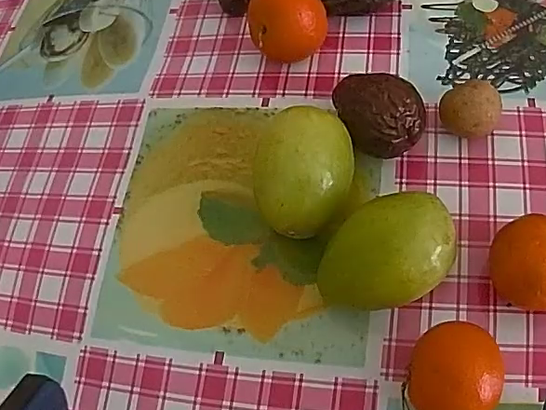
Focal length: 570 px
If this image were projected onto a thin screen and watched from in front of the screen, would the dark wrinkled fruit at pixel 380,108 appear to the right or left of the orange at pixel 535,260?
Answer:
Left.
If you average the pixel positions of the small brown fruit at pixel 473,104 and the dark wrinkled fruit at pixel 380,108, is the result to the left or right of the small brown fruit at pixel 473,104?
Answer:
Left.
